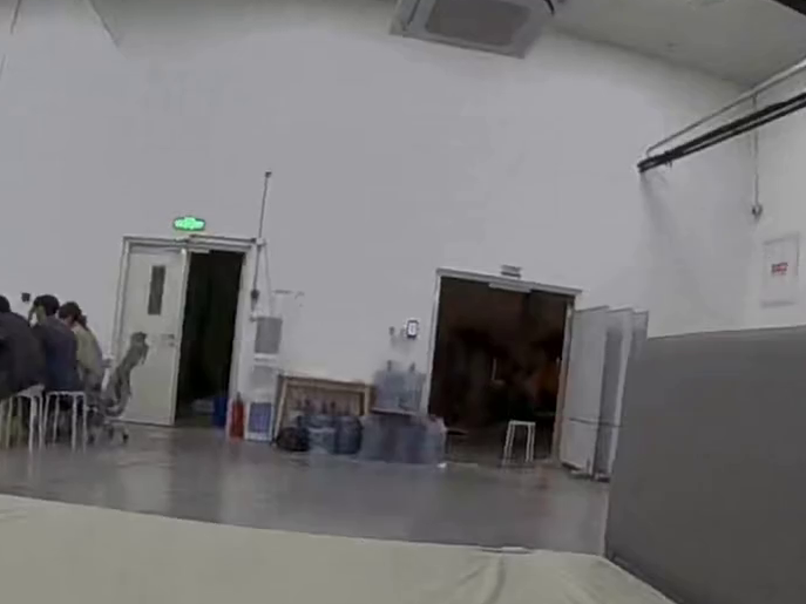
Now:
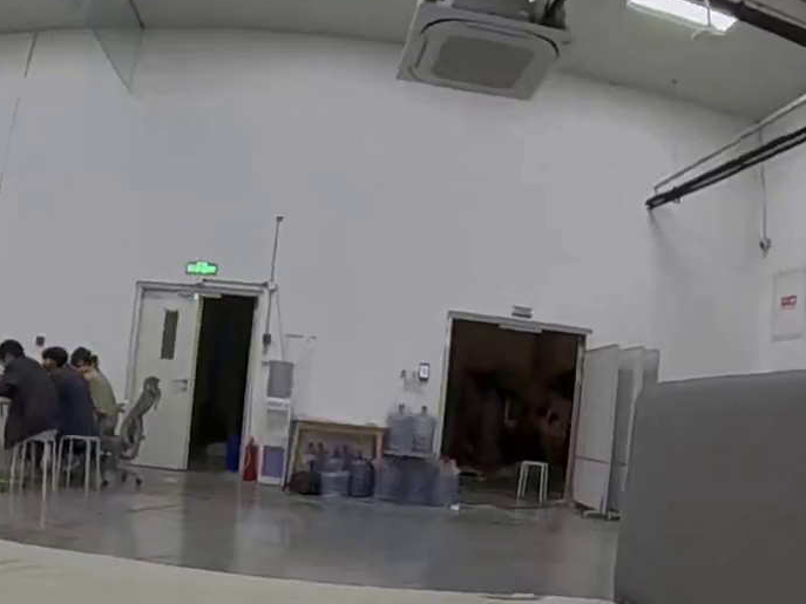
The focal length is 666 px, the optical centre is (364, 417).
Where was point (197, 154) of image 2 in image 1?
[186, 109]
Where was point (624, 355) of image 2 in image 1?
[613, 317]
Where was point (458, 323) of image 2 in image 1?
[446, 280]
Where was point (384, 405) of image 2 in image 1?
[372, 361]
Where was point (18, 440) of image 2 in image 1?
[4, 396]
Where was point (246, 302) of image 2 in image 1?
[234, 257]
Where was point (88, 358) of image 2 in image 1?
[75, 313]
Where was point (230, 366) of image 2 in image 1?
[217, 322]
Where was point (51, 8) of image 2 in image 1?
out of view
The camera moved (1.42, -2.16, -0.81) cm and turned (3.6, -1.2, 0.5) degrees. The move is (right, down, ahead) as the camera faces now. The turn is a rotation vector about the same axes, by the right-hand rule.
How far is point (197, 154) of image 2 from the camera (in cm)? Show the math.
Match in image 1: (186, 109)
Lens distortion: too large to triangulate
Estimated depth ≈ 711.6 cm
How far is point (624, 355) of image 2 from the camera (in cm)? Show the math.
Match in image 1: (613, 317)
Lens distortion: too large to triangulate
Estimated depth ≈ 662.0 cm
